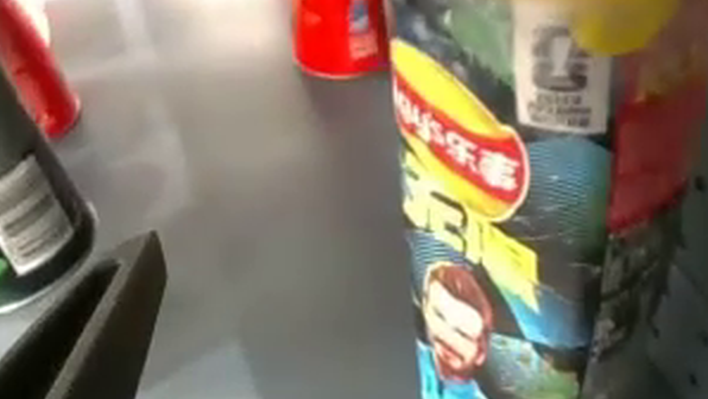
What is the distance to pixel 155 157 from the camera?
438 millimetres

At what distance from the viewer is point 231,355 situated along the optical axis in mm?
330

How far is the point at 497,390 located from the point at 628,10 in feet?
0.379

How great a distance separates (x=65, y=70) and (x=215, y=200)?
180 mm

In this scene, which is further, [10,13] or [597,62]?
[10,13]

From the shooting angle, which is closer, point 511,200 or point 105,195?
point 511,200

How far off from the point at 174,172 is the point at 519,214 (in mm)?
296

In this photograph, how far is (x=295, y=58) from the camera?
49.7 cm

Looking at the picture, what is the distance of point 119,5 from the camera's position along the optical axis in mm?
580

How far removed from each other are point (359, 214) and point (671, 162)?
0.242 meters

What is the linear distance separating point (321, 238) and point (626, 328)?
212mm

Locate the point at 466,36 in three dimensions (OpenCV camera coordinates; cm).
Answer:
(2.0, -2.8, 13.9)

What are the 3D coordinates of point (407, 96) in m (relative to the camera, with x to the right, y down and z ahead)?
(0.012, -0.022, 0.170)

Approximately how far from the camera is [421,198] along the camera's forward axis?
19.2 centimetres

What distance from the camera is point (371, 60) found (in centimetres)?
47.1

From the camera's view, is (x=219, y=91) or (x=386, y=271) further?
(x=219, y=91)

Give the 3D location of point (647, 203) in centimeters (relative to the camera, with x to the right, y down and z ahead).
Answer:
(6.0, 0.1, 15.3)

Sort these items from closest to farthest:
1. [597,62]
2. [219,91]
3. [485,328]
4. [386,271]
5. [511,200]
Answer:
[597,62], [511,200], [485,328], [386,271], [219,91]

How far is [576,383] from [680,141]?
7.0 cm

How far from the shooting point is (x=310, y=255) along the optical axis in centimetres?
36.8

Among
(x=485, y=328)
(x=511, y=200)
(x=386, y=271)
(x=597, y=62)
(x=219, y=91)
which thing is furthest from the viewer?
(x=219, y=91)

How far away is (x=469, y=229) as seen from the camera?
0.179 meters

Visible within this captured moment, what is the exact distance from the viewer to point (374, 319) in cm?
33.4
